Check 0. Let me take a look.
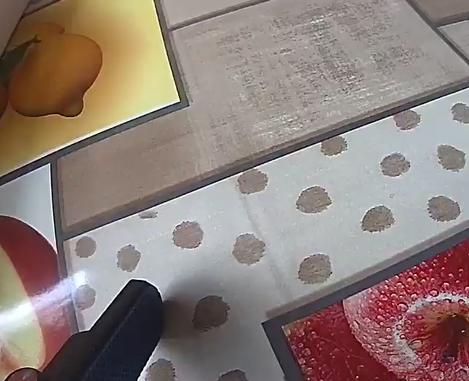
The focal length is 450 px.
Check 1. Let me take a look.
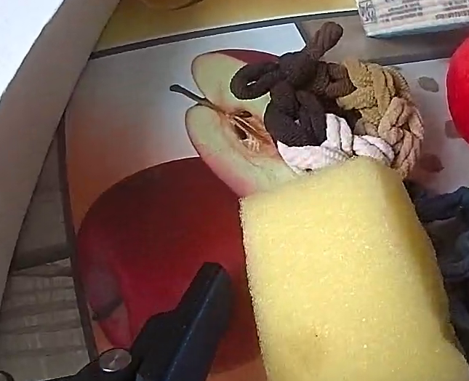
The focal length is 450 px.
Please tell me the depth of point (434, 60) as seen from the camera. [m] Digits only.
0.180

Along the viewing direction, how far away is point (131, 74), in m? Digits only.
0.173

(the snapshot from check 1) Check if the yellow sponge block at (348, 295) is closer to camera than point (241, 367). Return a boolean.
True

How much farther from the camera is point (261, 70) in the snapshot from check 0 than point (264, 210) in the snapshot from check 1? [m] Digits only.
0.058

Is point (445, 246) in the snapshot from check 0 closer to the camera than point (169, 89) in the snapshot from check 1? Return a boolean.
True

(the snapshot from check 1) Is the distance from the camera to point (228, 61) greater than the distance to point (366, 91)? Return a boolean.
True

